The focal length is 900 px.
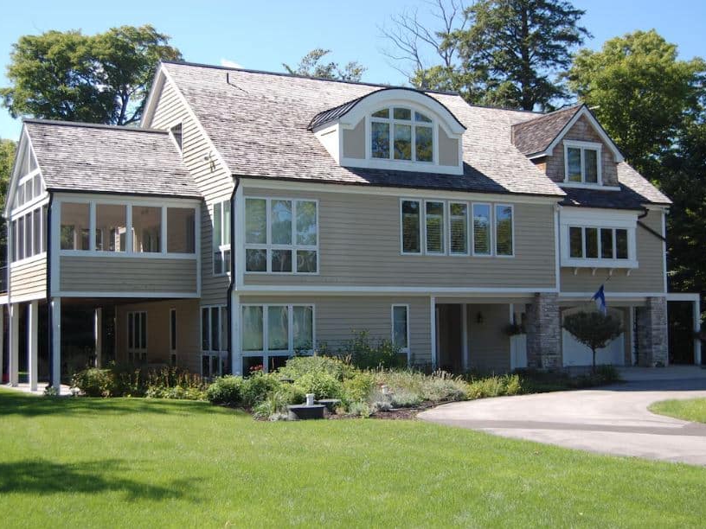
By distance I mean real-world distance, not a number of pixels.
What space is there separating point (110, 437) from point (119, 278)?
10.2 m

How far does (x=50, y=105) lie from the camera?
45.9 m

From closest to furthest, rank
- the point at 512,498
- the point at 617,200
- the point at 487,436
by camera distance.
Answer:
1. the point at 512,498
2. the point at 487,436
3. the point at 617,200

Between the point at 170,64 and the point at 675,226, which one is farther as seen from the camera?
the point at 675,226

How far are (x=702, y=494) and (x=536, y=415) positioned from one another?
26.7ft

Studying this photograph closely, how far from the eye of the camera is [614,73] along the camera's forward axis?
140ft

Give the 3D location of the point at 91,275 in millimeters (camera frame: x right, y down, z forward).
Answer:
(-6790, 281, 23154)

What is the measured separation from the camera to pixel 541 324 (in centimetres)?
2698

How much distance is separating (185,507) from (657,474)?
18.4ft

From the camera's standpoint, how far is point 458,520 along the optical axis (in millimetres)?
8755

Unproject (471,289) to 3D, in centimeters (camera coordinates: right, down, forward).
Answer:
(344, 74, 2597)

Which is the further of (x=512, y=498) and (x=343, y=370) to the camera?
(x=343, y=370)

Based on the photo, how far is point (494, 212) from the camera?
2652cm

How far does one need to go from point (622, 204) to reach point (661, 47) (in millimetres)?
20295

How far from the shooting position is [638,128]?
141 ft

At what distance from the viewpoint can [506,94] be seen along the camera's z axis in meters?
49.2

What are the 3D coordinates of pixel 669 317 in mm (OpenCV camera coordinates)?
(13019, 2191, 37035)

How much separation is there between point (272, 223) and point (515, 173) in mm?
8656

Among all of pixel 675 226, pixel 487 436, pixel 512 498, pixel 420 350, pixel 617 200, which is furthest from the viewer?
pixel 675 226

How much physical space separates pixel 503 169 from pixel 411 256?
16.3ft

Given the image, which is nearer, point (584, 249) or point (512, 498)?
point (512, 498)

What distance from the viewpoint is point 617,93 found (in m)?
42.9

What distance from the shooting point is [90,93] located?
46.5 metres
